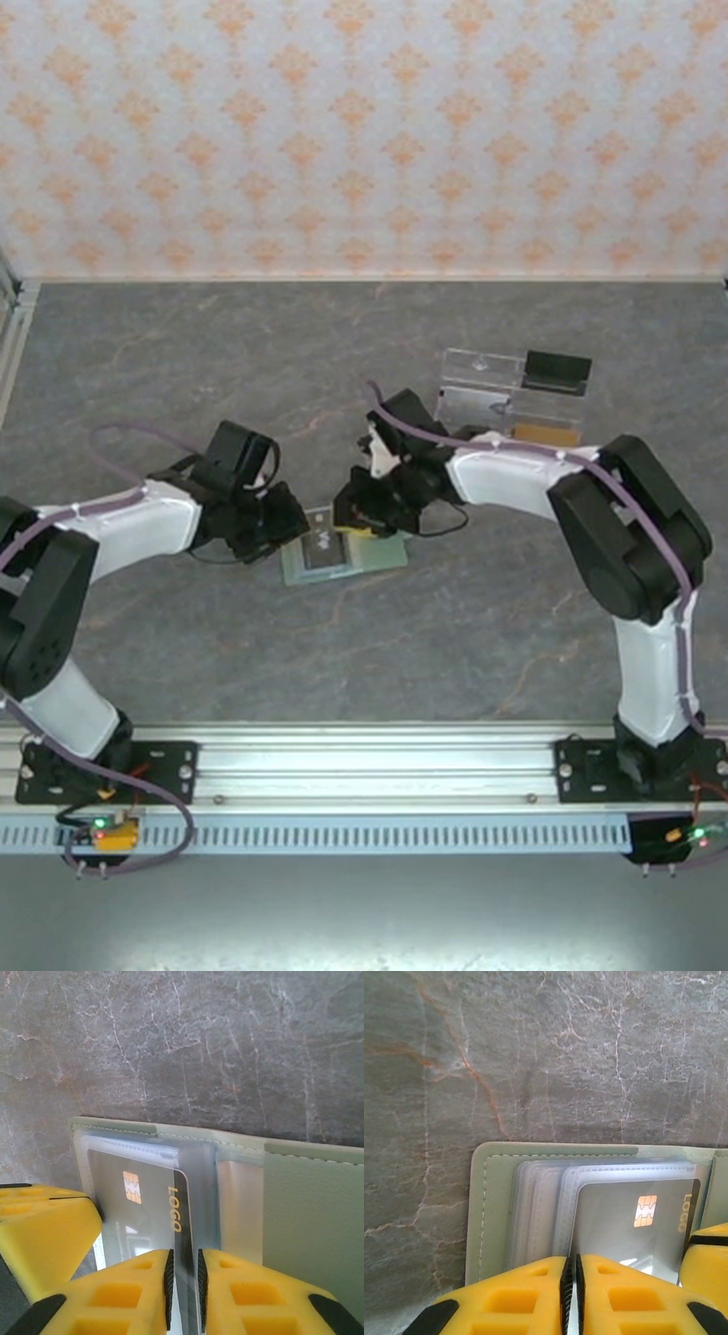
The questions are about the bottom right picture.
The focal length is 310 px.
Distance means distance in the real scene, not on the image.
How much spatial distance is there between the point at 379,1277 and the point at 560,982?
9.1 centimetres

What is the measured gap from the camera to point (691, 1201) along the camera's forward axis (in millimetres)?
116

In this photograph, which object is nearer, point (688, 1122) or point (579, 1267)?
point (579, 1267)

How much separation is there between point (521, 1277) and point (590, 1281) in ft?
0.055

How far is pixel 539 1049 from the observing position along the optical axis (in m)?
0.084

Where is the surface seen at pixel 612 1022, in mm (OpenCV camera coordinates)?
(20, -39, 92)

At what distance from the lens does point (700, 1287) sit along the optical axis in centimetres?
10.1

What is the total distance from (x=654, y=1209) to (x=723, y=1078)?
0.064 m

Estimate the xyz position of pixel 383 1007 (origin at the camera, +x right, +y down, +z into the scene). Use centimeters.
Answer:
(-3.4, -3.0, 6.6)

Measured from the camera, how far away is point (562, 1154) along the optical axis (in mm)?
97

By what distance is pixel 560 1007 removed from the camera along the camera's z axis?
8.3cm

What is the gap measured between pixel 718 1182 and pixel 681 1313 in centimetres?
10.0

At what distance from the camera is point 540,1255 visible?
95 millimetres

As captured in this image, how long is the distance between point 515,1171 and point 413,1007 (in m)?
0.048

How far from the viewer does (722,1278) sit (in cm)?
9.5

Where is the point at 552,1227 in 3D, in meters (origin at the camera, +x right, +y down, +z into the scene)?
(0.002, 0.023, 0.094)

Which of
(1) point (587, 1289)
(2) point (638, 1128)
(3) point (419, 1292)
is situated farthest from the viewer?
(2) point (638, 1128)

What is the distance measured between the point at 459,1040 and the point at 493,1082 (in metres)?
0.013

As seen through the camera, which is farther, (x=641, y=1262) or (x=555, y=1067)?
(x=641, y=1262)

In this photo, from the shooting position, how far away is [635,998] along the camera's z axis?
0.093 metres

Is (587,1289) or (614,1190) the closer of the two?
(587,1289)

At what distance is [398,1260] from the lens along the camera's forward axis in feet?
0.273

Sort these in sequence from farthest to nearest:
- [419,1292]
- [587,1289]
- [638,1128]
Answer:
1. [638,1128]
2. [419,1292]
3. [587,1289]
